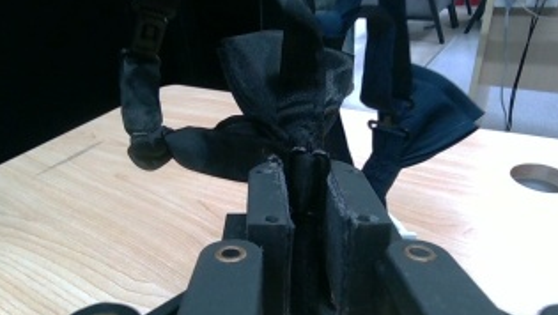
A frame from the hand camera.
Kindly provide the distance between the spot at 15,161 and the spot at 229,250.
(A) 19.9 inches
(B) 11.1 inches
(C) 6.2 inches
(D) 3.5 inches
(A) 19.9 inches
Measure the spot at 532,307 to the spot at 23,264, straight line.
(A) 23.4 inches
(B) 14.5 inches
(B) 14.5 inches
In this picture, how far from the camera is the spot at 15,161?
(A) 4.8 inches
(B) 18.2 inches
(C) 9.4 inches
(B) 18.2 inches
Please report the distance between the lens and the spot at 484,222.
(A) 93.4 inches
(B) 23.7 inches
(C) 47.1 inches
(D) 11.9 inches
(D) 11.9 inches
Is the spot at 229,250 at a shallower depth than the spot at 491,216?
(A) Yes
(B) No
(A) Yes
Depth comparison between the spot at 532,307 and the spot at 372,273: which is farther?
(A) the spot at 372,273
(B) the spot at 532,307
(B) the spot at 532,307
